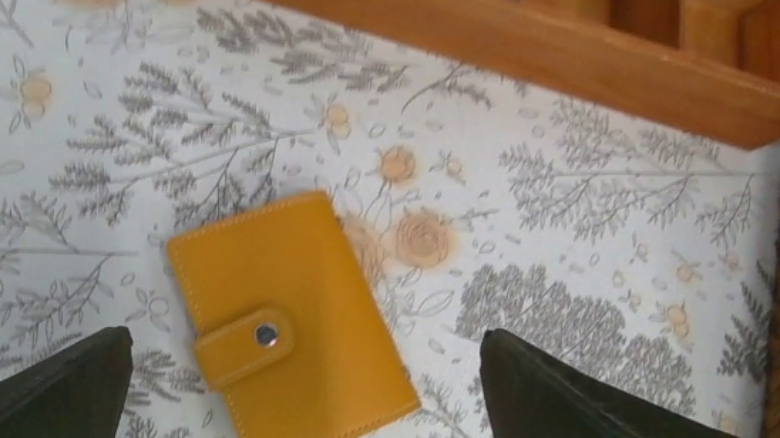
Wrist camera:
For the quickest grab of the metal snap, should the gripper parked at the right or left edge of the picture be used? left
Dragging the metal snap to the right in the image: toward the centre or away from the centre? toward the centre
